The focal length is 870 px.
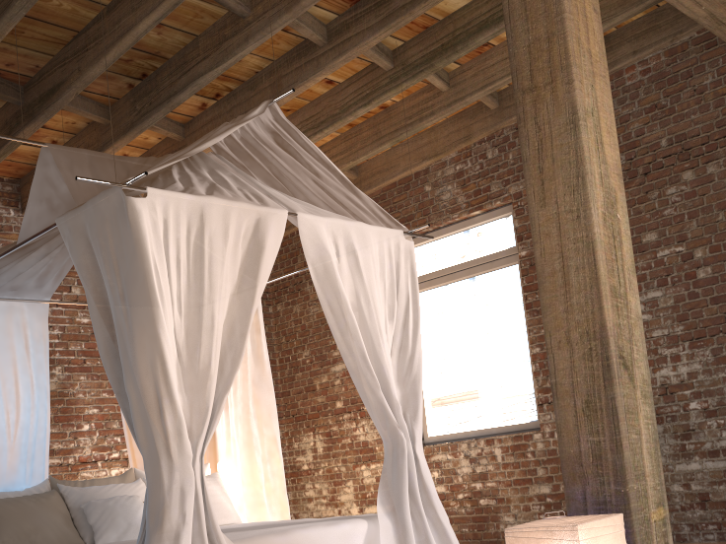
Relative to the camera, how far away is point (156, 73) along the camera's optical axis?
5992 millimetres

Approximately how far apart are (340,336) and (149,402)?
1.19m

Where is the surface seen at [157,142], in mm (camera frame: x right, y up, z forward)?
(-1568, 973, 7039)

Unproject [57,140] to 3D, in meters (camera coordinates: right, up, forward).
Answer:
(-2.23, 0.94, 6.80)

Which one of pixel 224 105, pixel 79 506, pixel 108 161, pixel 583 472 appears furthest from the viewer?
pixel 224 105

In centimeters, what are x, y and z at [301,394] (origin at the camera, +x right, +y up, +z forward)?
(-60, -119, 844)

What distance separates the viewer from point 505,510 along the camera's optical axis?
6.57 meters

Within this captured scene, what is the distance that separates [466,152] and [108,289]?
386cm

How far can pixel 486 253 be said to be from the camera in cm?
705

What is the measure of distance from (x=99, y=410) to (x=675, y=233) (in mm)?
4761

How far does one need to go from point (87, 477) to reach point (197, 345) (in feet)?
12.2

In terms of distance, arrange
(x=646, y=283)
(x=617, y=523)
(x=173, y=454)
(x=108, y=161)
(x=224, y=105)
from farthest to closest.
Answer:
(x=224, y=105), (x=646, y=283), (x=108, y=161), (x=173, y=454), (x=617, y=523)

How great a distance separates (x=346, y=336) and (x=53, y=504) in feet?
7.20

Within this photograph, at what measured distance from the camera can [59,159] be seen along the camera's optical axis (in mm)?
4753

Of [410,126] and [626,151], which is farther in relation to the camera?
[410,126]

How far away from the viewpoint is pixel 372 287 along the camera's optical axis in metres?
4.78

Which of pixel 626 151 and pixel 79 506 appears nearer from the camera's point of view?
pixel 79 506

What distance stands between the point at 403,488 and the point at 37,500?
228cm

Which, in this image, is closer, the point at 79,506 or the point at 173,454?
the point at 173,454

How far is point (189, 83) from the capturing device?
5.70 metres

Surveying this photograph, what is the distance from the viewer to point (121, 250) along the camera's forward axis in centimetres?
394

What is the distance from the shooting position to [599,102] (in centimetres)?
348

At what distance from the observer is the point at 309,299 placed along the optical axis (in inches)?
333
